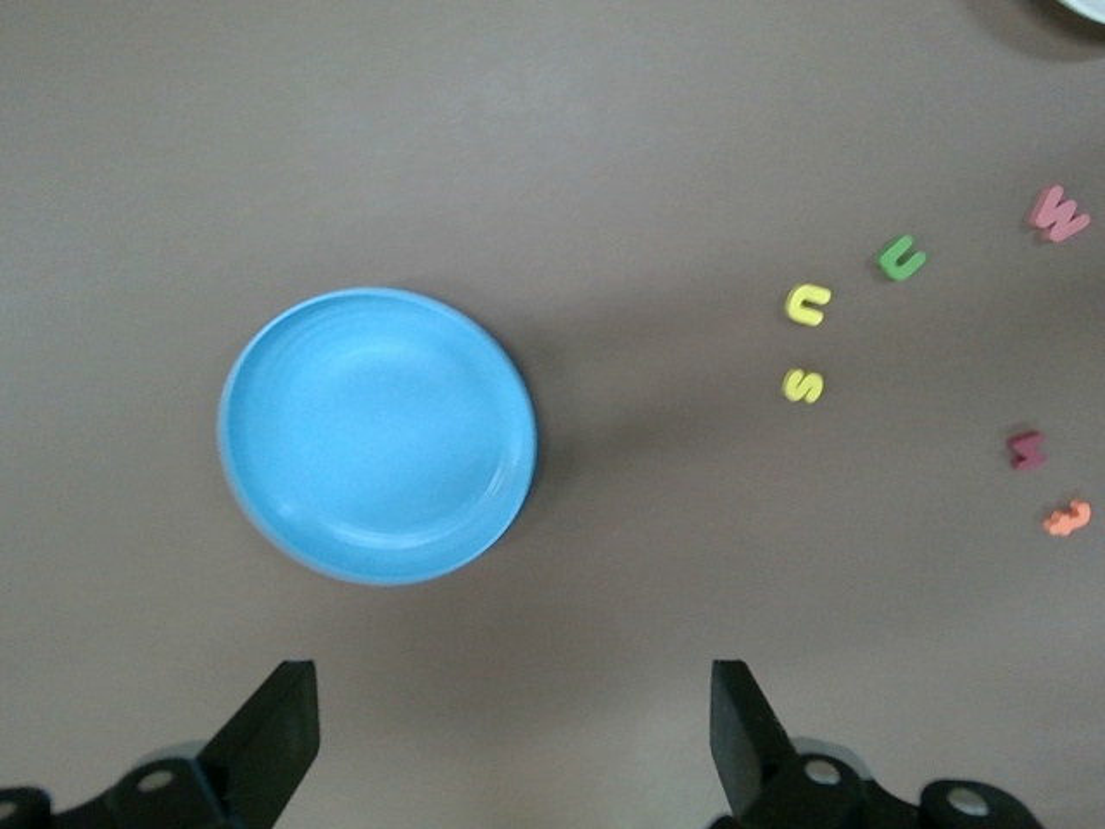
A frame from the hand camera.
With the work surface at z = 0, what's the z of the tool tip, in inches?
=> I'd estimate 11.5 in.
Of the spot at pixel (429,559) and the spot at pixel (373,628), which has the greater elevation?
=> It's the spot at pixel (429,559).
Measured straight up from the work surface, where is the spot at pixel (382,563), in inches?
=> Its height is 0.8 in.
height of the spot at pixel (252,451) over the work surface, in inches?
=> It's 0.7 in up.
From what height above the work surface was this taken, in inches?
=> The camera is at 17.0 in.
